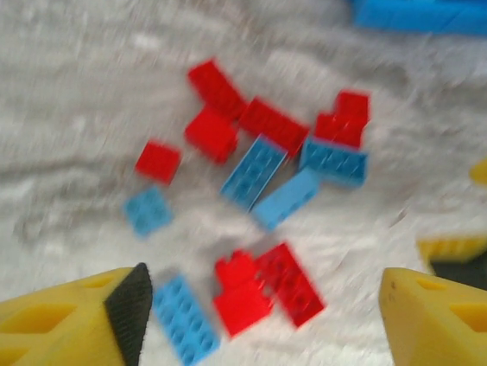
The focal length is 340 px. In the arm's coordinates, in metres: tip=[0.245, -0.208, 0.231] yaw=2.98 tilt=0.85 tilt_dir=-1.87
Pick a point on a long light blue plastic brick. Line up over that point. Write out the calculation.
Long light blue plastic brick: pixel (193, 337)
Spot straight below the gripper: (226, 295)
Offset right in the image ≈ -0.023 m
Offset up in the image ≈ -0.031 m
Image right, in the arm's axes = (cos(yaw), sin(yaw)) = (cos(2.98), sin(2.98)) = (-0.987, 0.161)
Image up, in the arm's axes = (-sin(yaw), cos(yaw)) = (-0.161, -0.987)
Move = offset right × image right + offset up × image up = -0.023 × (-0.987, 0.161) + (-0.031) × (-0.161, -0.987) = (0.028, 0.027) m
Goal = tip + move = (0.245, -0.208) + (0.028, 0.027) = (0.273, -0.181) m
Distance to move = √(0.028² + 0.027²) = 0.039 m
Lined up to begin with (within 0.02 m)? 0.039 ≥ 0.02, so no
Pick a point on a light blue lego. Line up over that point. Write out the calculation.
Light blue lego: pixel (300, 189)
Spot straight below the gripper: (226, 295)
Offset right in the image ≈ 0.062 m
Offset up in the image ≈ 0.087 m
Image right, in the arm's axes = (cos(yaw), sin(yaw)) = (cos(2.98), sin(2.98)) = (-0.987, 0.161)
Image up, in the arm's axes = (-sin(yaw), cos(yaw)) = (-0.161, -0.987)
Move = offset right × image right + offset up × image up = 0.062 × (-0.987, 0.161) + 0.087 × (-0.161, -0.987) = (-0.075, -0.076) m
Goal = tip + move = (0.245, -0.208) + (-0.075, -0.076) = (0.170, -0.284) m
Distance to move = √((-0.075)² + (-0.076)²) = 0.107 m
Lined up to begin with (within 0.02 m)? 0.107 ≥ 0.02, so no
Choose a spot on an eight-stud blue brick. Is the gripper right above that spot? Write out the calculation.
Eight-stud blue brick: pixel (338, 164)
Spot straight below the gripper: (226, 295)
Offset right in the image ≈ 0.103 m
Offset up in the image ≈ 0.116 m
Image right, in the arm's axes = (cos(yaw), sin(yaw)) = (cos(2.98), sin(2.98)) = (-0.987, 0.161)
Image up, in the arm's axes = (-sin(yaw), cos(yaw)) = (-0.161, -0.987)
Move = offset right × image right + offset up × image up = 0.103 × (-0.987, 0.161) + 0.116 × (-0.161, -0.987) = (-0.120, -0.098) m
Goal = tip + move = (0.245, -0.208) + (-0.120, -0.098) = (0.125, -0.306) m
Distance to move = √((-0.120)² + (-0.098)²) = 0.155 m
Lined up (within 0.02 m)? 0.155 ≥ 0.02, so no
